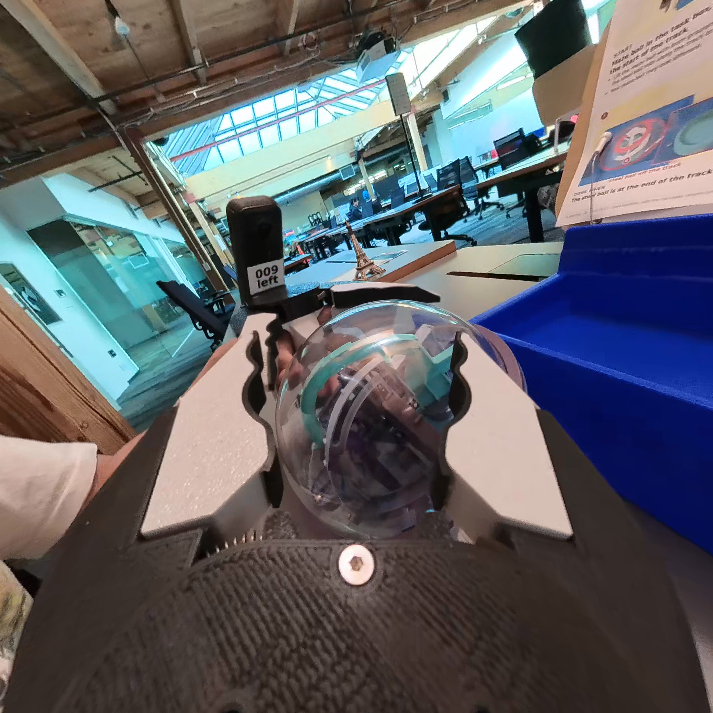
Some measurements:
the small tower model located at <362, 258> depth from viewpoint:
890 millimetres.
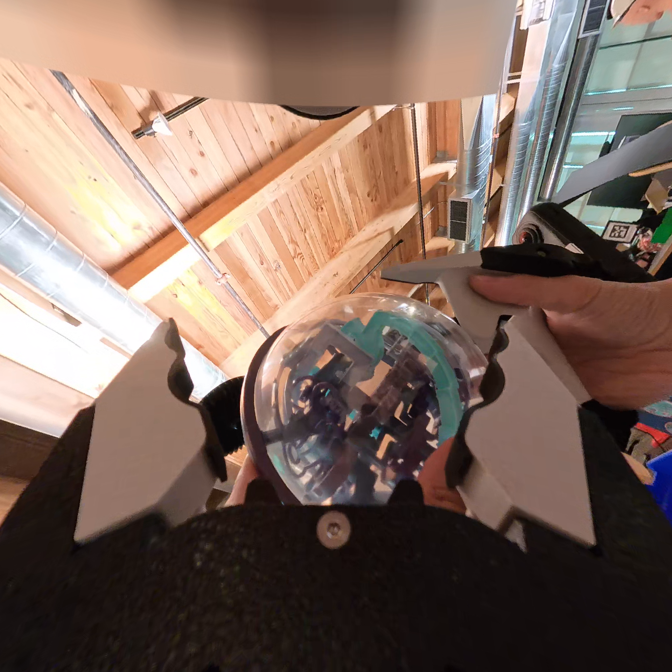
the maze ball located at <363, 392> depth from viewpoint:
160 millimetres.
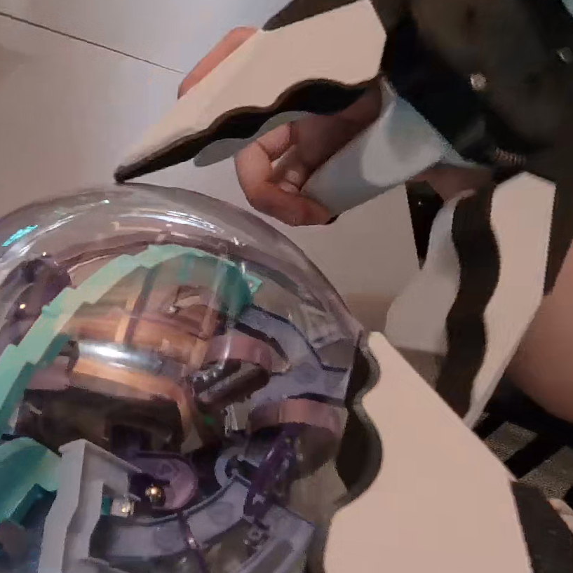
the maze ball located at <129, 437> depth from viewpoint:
119 millimetres.
